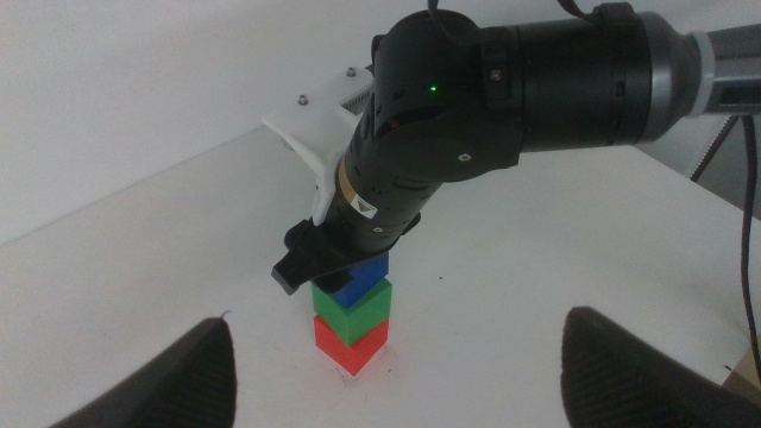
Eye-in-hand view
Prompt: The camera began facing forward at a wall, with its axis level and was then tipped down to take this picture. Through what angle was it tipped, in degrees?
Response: 49

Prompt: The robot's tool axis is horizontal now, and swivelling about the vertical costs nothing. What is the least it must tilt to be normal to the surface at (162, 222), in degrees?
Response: 90

